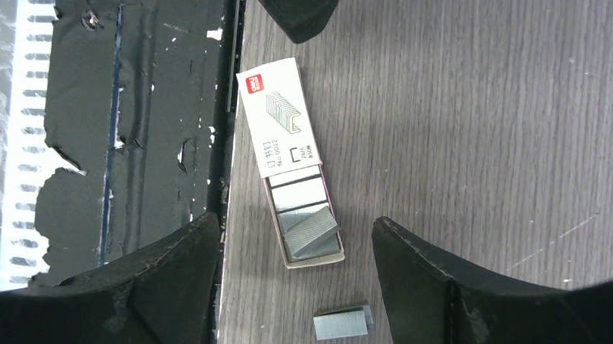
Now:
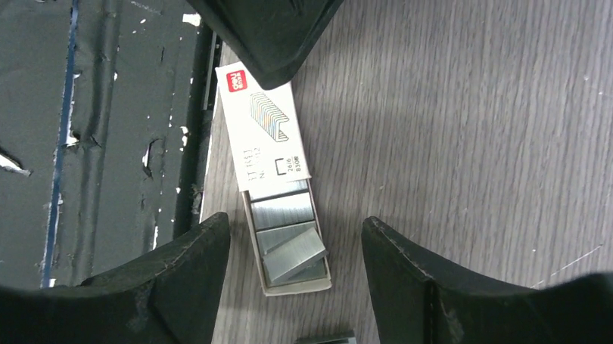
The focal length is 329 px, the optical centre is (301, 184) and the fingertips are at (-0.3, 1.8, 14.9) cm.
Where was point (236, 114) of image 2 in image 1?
[255, 112]
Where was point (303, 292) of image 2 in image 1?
[320, 264]
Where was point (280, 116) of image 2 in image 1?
[293, 111]
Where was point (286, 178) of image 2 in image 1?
[300, 165]
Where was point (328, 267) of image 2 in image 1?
[341, 241]
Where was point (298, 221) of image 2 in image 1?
[313, 202]
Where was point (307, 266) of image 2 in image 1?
[322, 240]
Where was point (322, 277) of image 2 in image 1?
[337, 251]
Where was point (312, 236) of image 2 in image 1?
[325, 214]
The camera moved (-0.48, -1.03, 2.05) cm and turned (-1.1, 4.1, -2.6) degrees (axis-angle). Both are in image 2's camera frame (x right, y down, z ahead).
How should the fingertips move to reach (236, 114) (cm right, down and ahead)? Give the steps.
Same point in image 1: (255, 112)
Lens distortion: small
With the camera's turn undone = (255, 112) rotated by (1.1, -4.1, 2.6) degrees = (234, 102)
Parallax in y = 102 - 114 = -12 px
Pixels from centre = 102 - 184 = -82 px
Depth = (focal length * move down - pixels from centre * move ahead) / parallax = (329 * (-1.03) - (-82) * 2.05) / (-12) = (-338.87 - (-168.1)) / (-12) = -170.77 / (-12) = 14.2 cm
Right of the camera = (x - centre x) * depth / focal length = (236 - 301) * 14.2 / 329 = -2.8 cm
Down from the camera = (y - centre y) * depth / focal length = (114 - 184) * 14.2 / 329 = -3.0 cm
From the fingertips = (right, down, depth) - fingertips = (-2.8, -3.0, 14.2) - (-0.3, 1.8, 14.9) = (-2.5, -4.8, -0.7) cm
Would the fingertips close on that exact spot? no
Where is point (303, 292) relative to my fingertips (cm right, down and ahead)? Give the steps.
Same point in image 1: (320, 264)
Lens distortion: small
With the camera's turn undone = (320, 264) rotated by (1.1, -4.1, 2.6) degrees = (293, 257)
Parallax in y = 257 - 292 = -35 px
Pixels from centre = 257 - 184 = 73 px
Depth = (focal length * move down - pixels from centre * move ahead) / parallax = (329 * (-1.03) - 73 * 2.05) / (-35) = (-338.87 - 149.65) / (-35) = -488.52 / (-35) = 14.0 cm
Right of the camera = (x - centre x) * depth / focal length = (303 - 301) * 14.0 / 329 = 0.1 cm
Down from the camera = (y - centre y) * depth / focal length = (292 - 184) * 14.0 / 329 = 4.6 cm
From the fingertips = (right, down, depth) - fingertips = (0.1, 4.6, 14.0) - (-0.3, 1.8, 14.9) = (0.4, 2.8, -0.9) cm
Would the fingertips close on that exact spot? maybe
